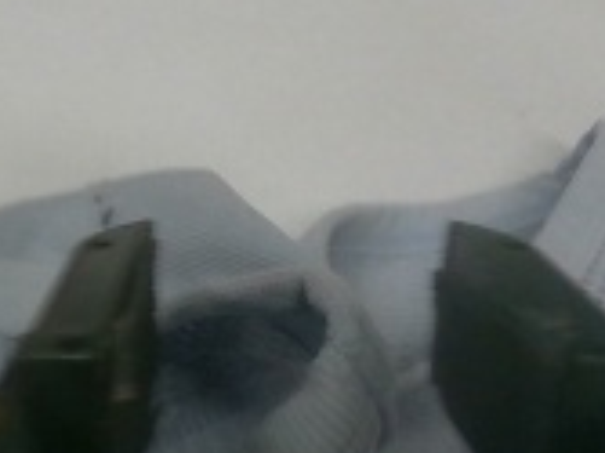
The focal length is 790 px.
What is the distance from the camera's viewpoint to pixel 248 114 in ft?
0.79

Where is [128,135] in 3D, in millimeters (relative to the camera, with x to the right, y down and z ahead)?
(-52, -27, 230)

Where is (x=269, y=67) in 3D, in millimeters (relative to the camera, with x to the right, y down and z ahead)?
(-11, -51, 253)

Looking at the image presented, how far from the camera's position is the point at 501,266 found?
0.308 feet

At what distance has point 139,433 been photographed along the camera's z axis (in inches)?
3.31

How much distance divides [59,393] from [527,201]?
179mm

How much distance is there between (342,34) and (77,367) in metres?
0.21

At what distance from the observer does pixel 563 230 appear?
0.21 metres

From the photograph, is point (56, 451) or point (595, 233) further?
point (595, 233)

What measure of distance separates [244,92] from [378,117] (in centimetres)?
4.2

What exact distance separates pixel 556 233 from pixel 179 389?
0.341 feet

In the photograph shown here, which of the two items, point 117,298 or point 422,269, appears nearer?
point 117,298

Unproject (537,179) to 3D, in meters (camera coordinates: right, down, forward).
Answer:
(0.067, -0.013, 0.235)

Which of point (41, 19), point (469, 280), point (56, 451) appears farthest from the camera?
point (41, 19)

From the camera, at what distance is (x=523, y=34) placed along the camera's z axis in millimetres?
275

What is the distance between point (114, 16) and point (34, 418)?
0.21 m

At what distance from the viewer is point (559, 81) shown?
0.866 feet

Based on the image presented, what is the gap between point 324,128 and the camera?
0.791ft

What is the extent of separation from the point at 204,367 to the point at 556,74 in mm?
165

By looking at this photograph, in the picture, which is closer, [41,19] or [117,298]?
[117,298]

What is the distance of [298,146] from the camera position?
23.6 centimetres

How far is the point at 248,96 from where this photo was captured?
244mm

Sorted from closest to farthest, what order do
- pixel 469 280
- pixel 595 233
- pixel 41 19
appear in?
pixel 469 280
pixel 595 233
pixel 41 19
